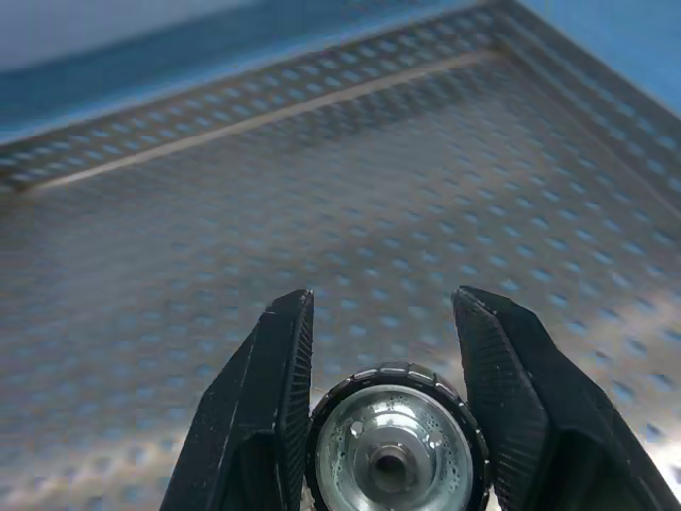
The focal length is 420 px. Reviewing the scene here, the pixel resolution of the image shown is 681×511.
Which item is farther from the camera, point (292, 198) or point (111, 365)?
point (292, 198)

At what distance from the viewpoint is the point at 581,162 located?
0.816 feet

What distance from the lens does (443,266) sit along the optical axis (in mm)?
223

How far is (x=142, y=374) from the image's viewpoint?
215mm

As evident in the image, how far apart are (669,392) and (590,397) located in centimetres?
14.2

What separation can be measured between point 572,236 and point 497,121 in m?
0.110

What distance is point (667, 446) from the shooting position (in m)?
0.152

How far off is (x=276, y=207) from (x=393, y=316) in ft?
0.378

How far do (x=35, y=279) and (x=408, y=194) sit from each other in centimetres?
24.9

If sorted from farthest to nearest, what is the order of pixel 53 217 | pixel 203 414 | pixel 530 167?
pixel 53 217 → pixel 530 167 → pixel 203 414

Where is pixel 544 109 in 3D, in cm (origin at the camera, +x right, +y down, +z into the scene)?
(14.7, -10.2, 28.8)

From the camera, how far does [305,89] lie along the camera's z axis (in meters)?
0.346

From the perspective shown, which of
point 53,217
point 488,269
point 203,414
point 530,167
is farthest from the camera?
point 53,217

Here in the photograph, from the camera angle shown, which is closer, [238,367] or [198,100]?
[238,367]

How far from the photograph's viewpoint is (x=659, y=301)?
18.6 centimetres

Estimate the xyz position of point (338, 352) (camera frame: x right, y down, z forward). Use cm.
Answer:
(0.3, 4.7, 20.3)

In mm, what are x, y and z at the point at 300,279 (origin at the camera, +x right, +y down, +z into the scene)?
(-18, 13, 236)

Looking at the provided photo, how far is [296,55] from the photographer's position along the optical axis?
0.325 metres

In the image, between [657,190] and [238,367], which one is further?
[657,190]

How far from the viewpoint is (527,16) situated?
31.9cm

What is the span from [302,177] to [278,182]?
0.018 meters

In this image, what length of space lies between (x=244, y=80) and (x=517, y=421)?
0.327 m

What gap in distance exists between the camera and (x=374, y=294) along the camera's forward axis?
0.220m
